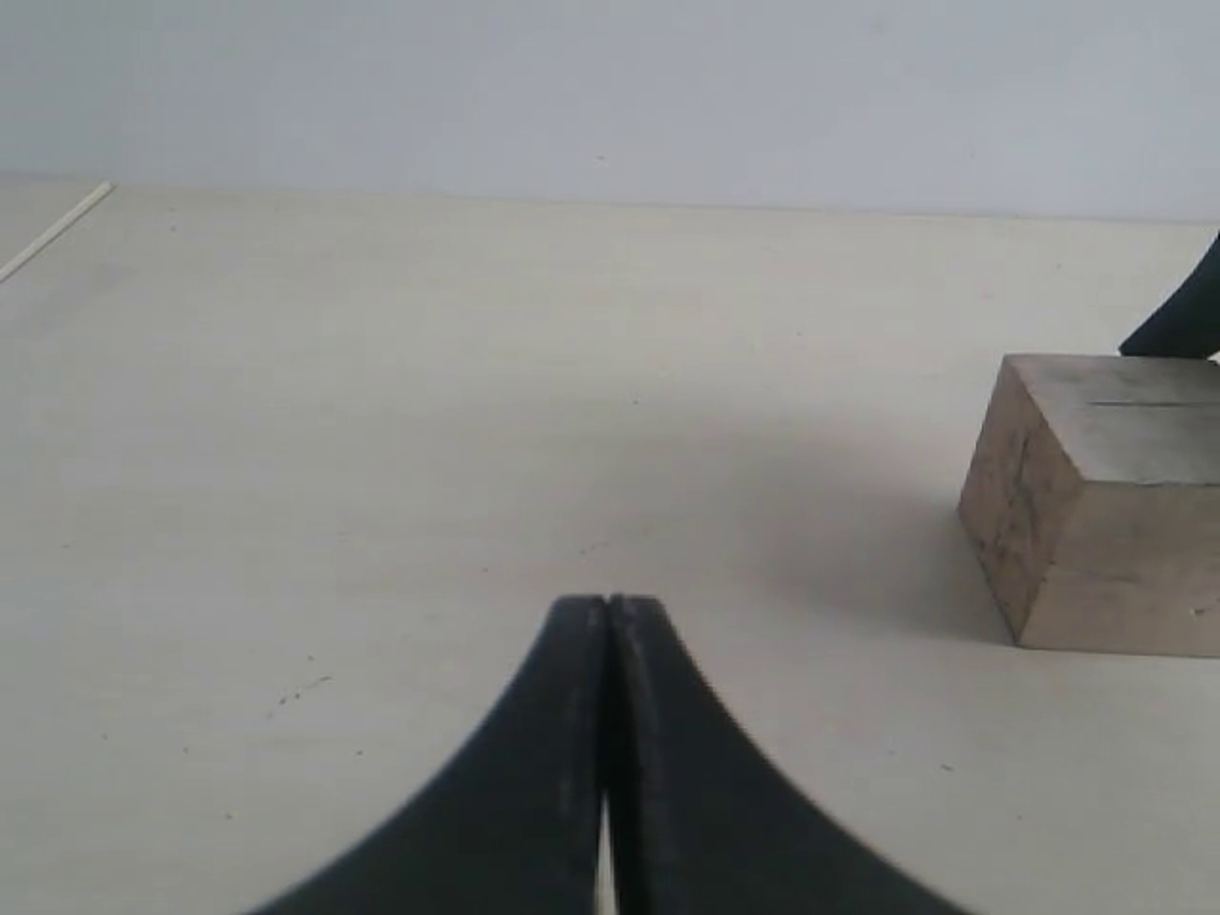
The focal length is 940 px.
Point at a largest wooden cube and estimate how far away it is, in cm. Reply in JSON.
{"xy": [1097, 500], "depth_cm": 29.2}
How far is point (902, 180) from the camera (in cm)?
64.9
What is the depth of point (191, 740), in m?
0.31
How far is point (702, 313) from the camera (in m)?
0.54
